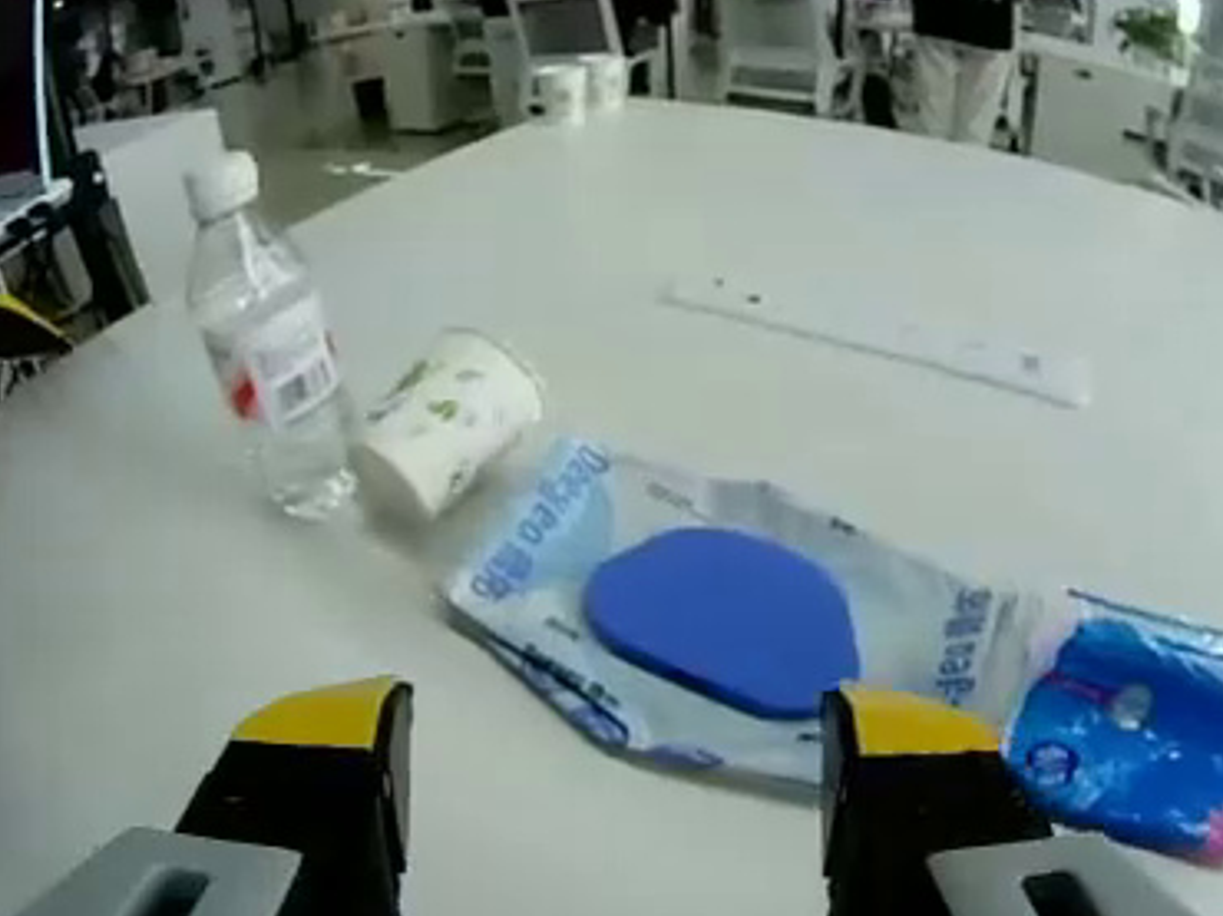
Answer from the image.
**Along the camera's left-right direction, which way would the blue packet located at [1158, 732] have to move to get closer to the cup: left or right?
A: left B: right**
A

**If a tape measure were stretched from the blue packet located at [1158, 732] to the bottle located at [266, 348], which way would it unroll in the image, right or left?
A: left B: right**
A

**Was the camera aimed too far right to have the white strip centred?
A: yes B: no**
B

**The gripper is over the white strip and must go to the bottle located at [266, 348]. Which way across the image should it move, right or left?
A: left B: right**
A

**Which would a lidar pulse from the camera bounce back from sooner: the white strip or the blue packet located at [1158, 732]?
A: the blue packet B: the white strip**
A

